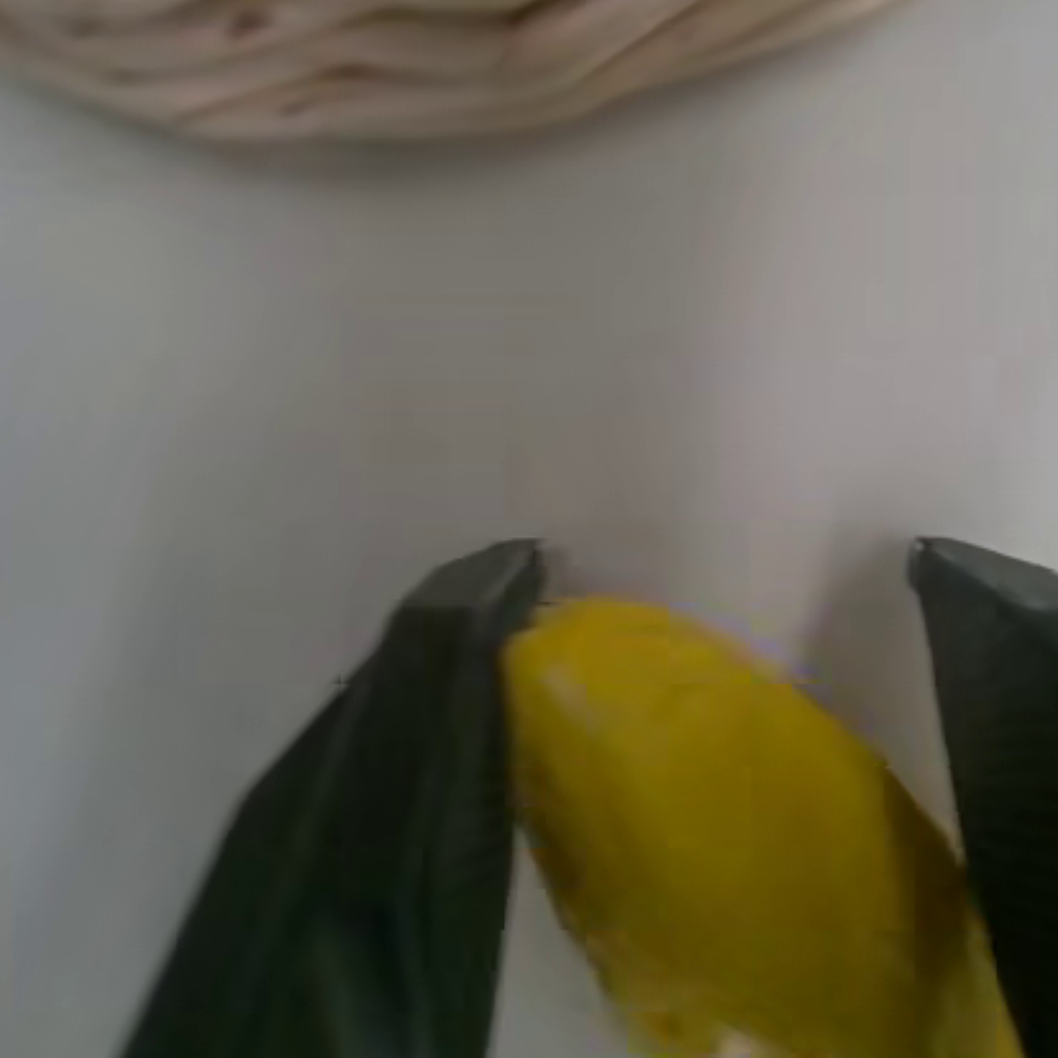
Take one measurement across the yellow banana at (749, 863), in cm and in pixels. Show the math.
Actual span ≈ 3.0 cm
Endpoints: (565, 928), (916, 806)
Span in pixels = √((916 − 565)² + (928 − 806)²) = 372 px
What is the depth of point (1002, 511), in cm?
10.8
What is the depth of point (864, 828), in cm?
7.8
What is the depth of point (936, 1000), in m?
0.075
